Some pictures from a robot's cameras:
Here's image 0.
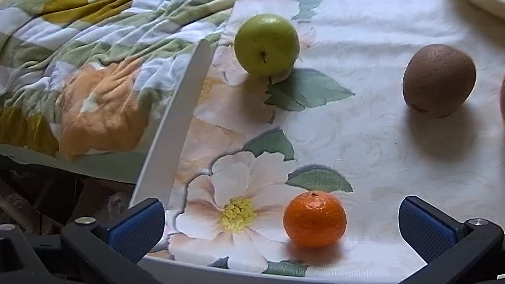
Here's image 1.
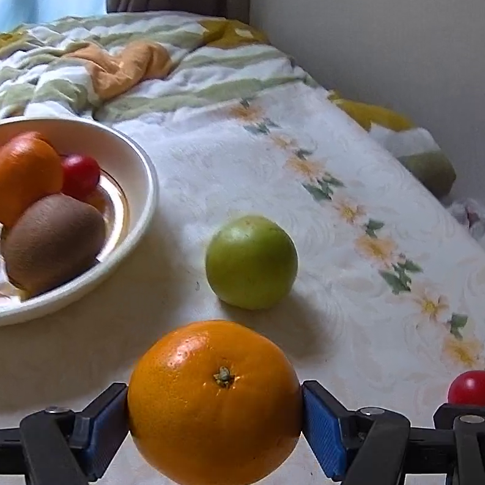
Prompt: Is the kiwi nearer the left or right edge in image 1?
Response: left

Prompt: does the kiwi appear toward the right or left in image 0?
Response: right

